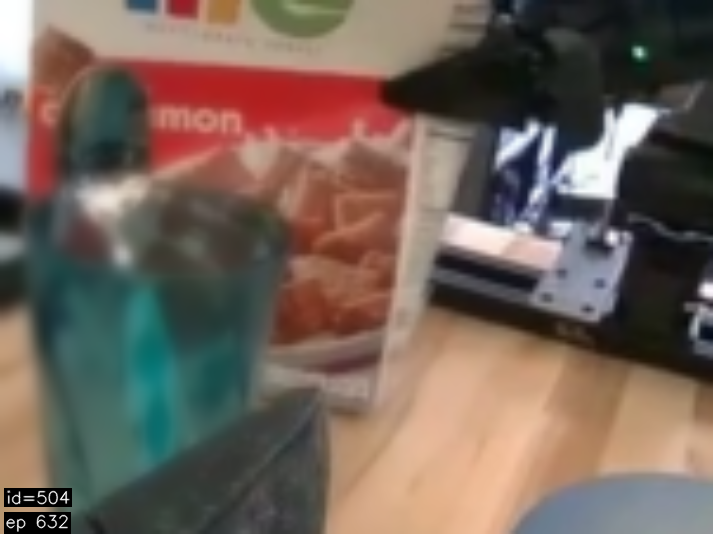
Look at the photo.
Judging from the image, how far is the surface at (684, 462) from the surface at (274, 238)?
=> 30.9 cm
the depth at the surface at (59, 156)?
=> 35.7 cm
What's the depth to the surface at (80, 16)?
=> 46.8 cm
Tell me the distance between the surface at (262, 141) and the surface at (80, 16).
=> 9.9 cm
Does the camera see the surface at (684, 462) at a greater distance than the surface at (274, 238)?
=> yes
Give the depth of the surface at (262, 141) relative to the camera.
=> 49.4 cm
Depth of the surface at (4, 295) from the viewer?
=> 62.1 cm
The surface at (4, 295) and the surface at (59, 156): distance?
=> 29.0 cm
